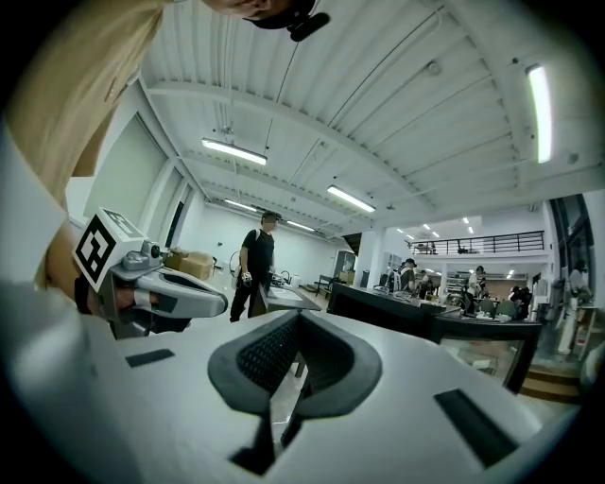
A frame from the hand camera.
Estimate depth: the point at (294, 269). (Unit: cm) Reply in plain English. The range from the camera to the point at (294, 269) is 501.6 cm.
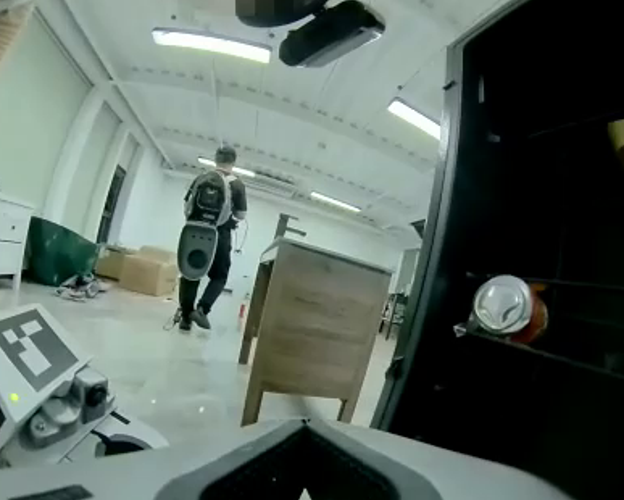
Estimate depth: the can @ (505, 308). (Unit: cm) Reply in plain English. The range from the camera to the can @ (505, 308) is 19.0 cm.
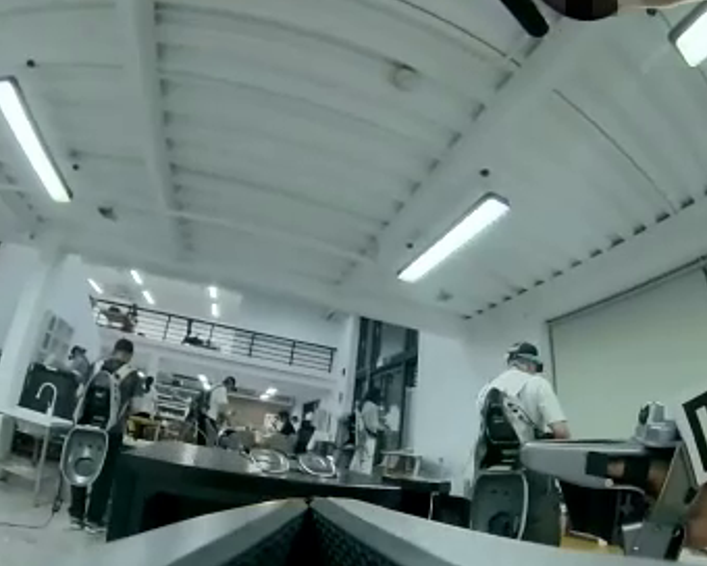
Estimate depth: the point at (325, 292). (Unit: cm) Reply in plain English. The range from the camera to the point at (325, 292) is 378.4 cm.
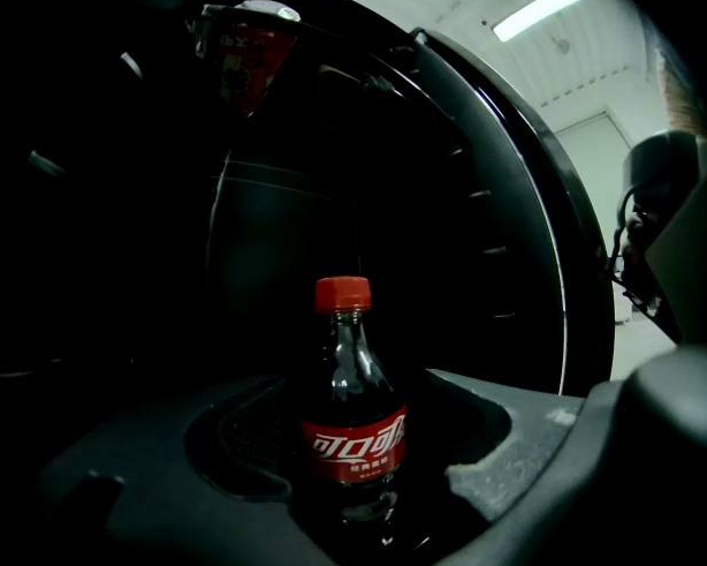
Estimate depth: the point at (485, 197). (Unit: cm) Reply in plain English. The range from the camera to the point at (485, 197) is 15.8 cm.
